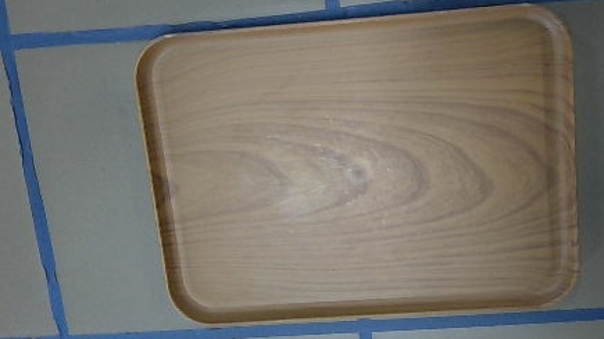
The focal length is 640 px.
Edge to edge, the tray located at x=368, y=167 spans 310 mm.
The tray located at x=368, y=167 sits 471 mm from the camera.
